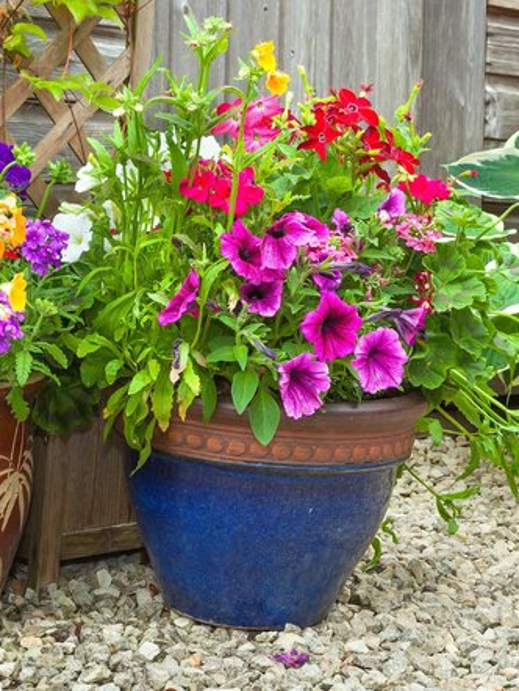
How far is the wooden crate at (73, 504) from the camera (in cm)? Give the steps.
Endpoints: (42, 436), (42, 588)
True span ~ 27.6 cm
Apparent span = 588 - 436 = 152 px
Focal length ~ 1190 px
Distance from the camera = focal length * true span / apparent span = 1190 * 27.6 / 152 = 216.1 cm
